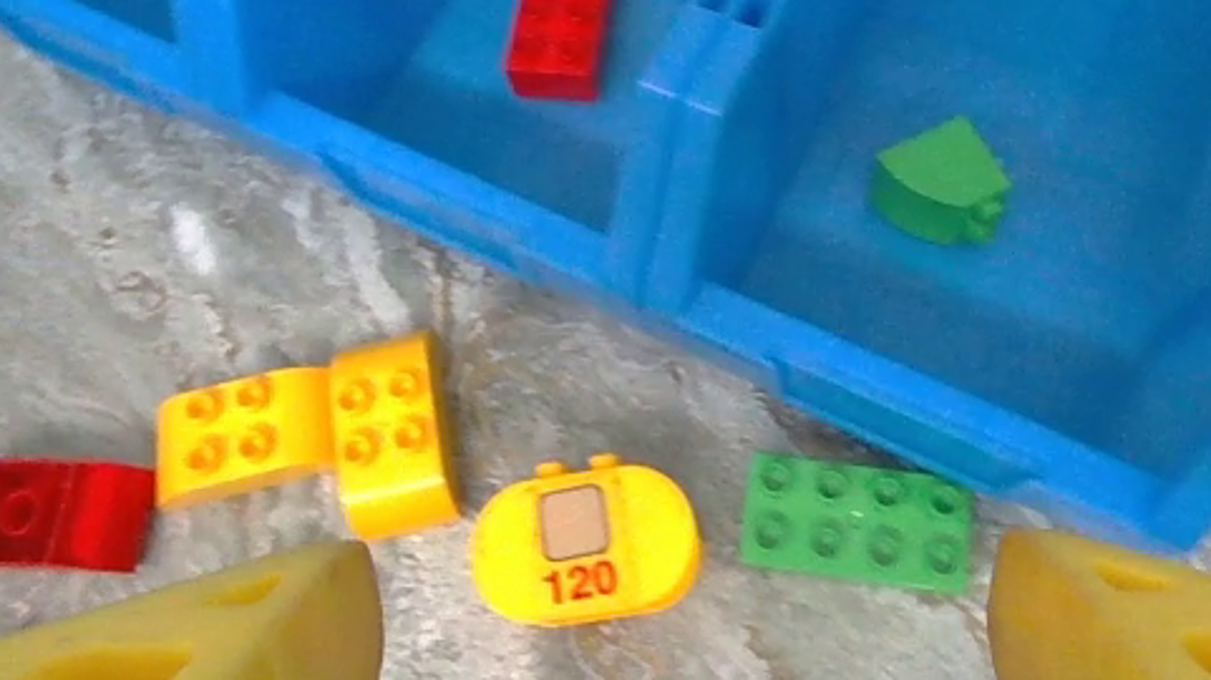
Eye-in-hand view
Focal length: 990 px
In a mirror-image copy of this picture, where would the yellow brick near <255, 431> be relative to the green lego near <832, 520>: left or right?
right
An arrow drawn on the photo from the yellow brick near <255, 431> to the green lego near <832, 520> points which way horizontally, left or right?
right
